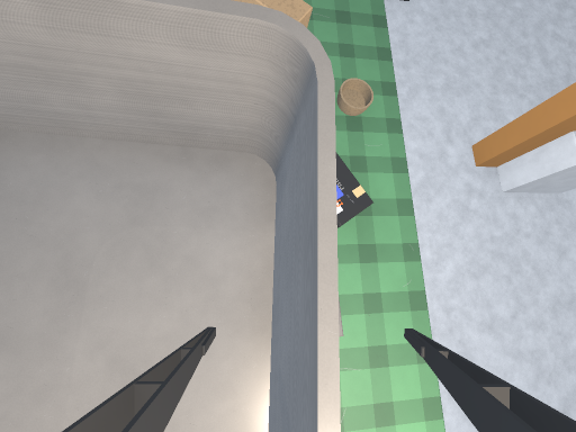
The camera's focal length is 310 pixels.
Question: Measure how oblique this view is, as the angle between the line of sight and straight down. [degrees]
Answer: 17

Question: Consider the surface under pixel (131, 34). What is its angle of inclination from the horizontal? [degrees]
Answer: 90

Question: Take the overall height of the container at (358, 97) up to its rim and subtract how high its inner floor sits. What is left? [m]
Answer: 0.013

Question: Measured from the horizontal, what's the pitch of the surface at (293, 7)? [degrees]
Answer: 0

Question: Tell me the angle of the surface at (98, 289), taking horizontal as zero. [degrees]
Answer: 0

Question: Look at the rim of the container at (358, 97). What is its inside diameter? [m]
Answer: 0.031

